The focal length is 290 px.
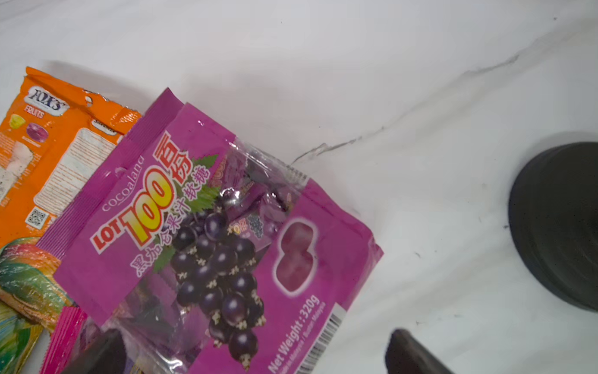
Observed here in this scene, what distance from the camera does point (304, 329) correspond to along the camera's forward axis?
15.7cm

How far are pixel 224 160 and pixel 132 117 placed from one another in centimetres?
9.4

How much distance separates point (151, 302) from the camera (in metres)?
0.151

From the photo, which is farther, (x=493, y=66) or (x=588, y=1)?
(x=588, y=1)

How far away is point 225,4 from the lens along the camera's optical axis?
255mm

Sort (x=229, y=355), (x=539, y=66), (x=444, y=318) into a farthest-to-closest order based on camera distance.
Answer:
(x=539, y=66) → (x=444, y=318) → (x=229, y=355)

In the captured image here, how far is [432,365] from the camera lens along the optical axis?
0.253ft

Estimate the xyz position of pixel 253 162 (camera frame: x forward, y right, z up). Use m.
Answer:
(0.174, -0.029, 0.014)

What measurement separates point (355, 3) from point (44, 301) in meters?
0.335

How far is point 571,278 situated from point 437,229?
0.089 metres

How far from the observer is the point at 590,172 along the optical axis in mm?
254

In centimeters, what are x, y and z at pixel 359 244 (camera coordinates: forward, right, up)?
(17.2, 3.2, -3.0)

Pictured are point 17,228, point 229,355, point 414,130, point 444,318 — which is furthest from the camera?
point 414,130

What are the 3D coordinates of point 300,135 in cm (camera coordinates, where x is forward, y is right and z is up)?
(24.2, -0.1, 4.0)

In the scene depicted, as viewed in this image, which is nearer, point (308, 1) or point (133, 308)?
point (133, 308)

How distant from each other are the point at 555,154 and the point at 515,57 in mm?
84

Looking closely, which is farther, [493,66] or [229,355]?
[493,66]

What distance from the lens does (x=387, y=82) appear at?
0.260 metres

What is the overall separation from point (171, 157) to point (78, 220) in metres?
0.075

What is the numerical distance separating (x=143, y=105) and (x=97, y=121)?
0.135 feet

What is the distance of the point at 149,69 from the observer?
0.773 ft

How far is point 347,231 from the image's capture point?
0.171 metres

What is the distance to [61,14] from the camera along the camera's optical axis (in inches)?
9.23
